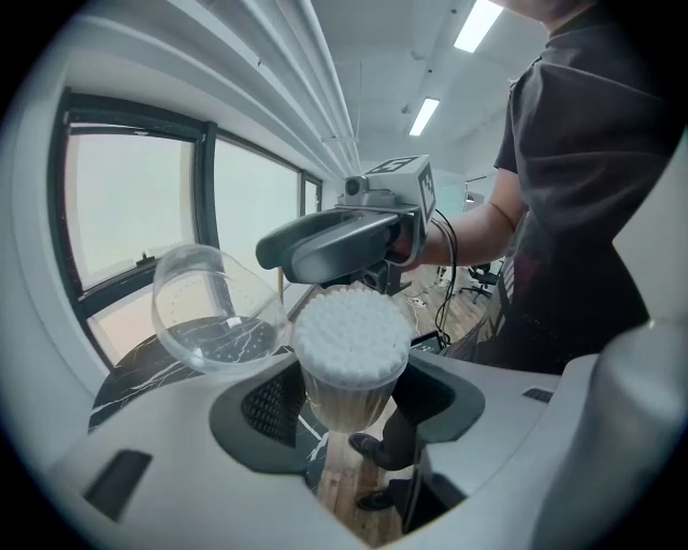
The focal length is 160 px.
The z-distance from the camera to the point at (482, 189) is 2.9 meters.
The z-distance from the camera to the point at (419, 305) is 2.1 meters.
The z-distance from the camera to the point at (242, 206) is 1.3 meters.
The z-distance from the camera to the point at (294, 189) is 2.2 meters.
